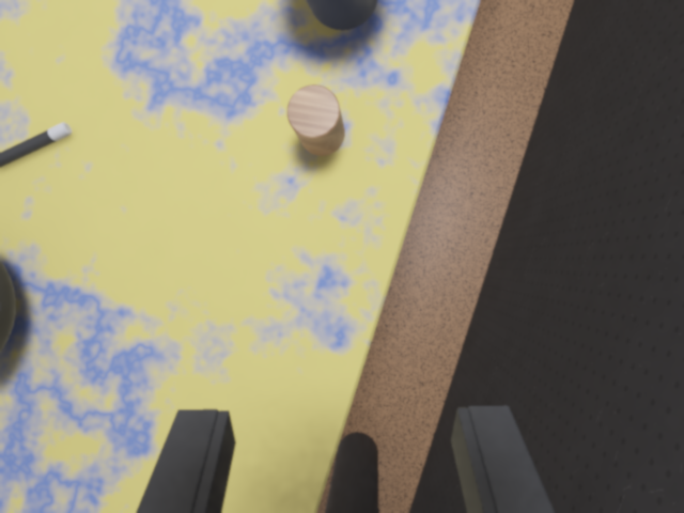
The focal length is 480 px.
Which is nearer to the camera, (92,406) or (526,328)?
(92,406)

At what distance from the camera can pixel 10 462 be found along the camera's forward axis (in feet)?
1.144

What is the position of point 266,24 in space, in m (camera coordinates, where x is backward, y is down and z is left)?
(-0.338, -0.165, 0.054)

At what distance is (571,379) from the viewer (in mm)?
501

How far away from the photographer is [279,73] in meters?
0.337

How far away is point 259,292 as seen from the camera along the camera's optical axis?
0.337m

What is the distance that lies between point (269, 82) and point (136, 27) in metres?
0.107

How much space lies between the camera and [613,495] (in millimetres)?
373

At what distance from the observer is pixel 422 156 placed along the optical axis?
0.329 meters

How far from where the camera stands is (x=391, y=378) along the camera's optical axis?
1037 mm

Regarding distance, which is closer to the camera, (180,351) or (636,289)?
(180,351)

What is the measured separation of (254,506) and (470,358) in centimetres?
66.8

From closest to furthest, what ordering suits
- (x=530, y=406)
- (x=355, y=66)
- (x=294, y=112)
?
(x=294, y=112) < (x=355, y=66) < (x=530, y=406)

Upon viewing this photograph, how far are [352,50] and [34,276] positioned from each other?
0.925 feet

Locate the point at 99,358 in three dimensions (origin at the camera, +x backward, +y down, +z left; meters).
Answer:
(-0.344, 0.074, 0.175)

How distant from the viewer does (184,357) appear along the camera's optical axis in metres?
0.340

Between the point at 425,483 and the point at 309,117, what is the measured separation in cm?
89.1
